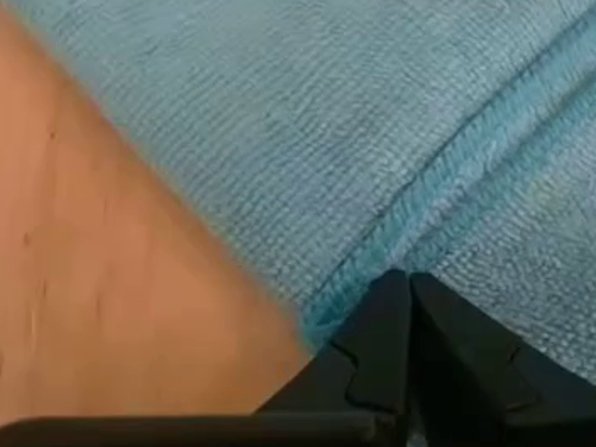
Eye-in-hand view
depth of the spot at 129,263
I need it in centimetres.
10.7 cm
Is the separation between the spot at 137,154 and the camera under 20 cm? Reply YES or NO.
YES
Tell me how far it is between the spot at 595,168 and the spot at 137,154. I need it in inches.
3.5 in
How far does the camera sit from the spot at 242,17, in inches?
4.6 in
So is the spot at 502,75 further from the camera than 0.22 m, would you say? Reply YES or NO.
NO
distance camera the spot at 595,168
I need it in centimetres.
10.1 cm
